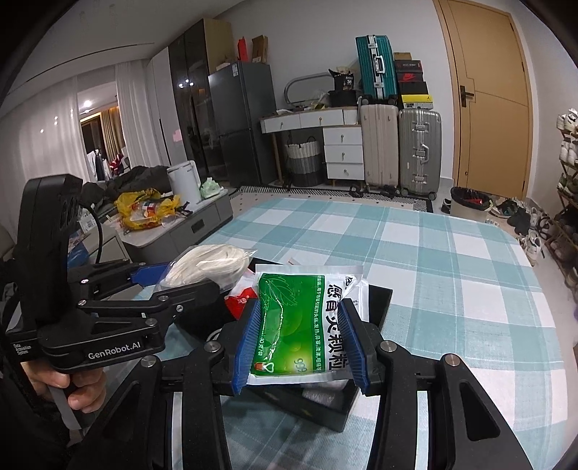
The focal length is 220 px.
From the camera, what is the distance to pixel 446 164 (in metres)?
1.711

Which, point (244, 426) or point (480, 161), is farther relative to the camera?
point (480, 161)

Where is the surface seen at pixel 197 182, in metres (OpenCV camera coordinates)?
(-0.540, -0.360, 1.048)

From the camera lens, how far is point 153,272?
6.64 inches

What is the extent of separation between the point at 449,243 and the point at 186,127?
10.494ft

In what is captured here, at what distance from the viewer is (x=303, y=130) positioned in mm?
2104

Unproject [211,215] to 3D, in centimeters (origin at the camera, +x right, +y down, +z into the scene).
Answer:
(-43.7, -17.5, 103.3)

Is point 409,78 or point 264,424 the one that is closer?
point 264,424

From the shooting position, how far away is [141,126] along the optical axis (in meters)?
2.327

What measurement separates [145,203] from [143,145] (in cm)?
269.6

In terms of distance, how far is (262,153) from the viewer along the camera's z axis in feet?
6.995

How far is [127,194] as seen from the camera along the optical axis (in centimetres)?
94.8

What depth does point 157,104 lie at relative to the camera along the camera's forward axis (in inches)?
88.34

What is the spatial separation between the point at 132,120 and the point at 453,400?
12.822 ft

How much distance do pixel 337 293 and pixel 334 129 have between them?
1.877 m

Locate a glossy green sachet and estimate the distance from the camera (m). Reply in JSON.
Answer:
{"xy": [289, 325], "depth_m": 0.111}

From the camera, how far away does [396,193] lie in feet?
5.505

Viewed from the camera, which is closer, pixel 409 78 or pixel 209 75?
pixel 409 78
